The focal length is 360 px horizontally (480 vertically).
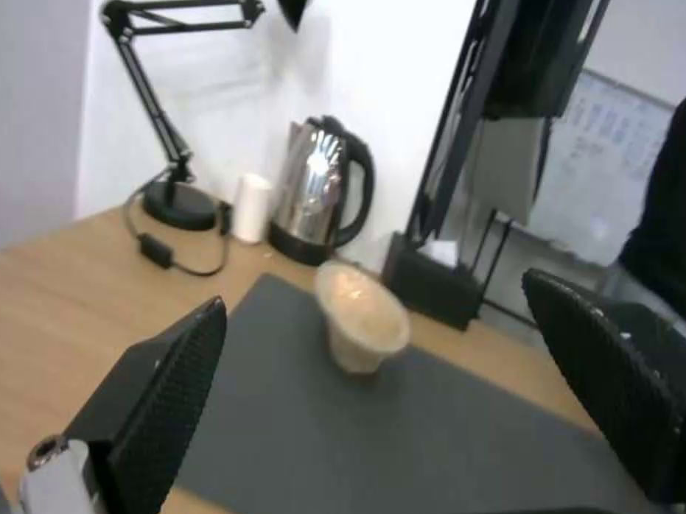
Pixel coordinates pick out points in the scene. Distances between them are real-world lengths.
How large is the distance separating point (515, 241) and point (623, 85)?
103.9 centimetres

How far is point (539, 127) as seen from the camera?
5.104ft

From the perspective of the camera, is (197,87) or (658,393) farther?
(197,87)

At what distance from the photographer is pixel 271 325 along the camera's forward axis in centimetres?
51.7

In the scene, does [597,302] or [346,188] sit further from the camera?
[346,188]

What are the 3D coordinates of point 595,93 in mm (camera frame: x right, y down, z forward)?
(1694, -820, 2396)

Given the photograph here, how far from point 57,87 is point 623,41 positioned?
2.98m

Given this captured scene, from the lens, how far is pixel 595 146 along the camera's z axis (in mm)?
2473

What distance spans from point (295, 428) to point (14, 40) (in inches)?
31.87

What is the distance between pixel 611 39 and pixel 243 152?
2.61 metres

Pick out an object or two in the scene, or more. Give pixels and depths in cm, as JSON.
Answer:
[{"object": "bowl", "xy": [361, 319], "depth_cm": 58.5}]

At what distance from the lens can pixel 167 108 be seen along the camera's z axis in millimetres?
867

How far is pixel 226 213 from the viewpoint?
2.468 feet

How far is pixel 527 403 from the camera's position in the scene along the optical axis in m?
0.63

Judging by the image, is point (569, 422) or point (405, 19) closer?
point (569, 422)

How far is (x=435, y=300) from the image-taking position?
78.3 cm

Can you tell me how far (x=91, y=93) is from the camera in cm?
86.5

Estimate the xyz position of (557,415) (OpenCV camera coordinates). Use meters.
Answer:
(0.378, 0.210, 0.627)
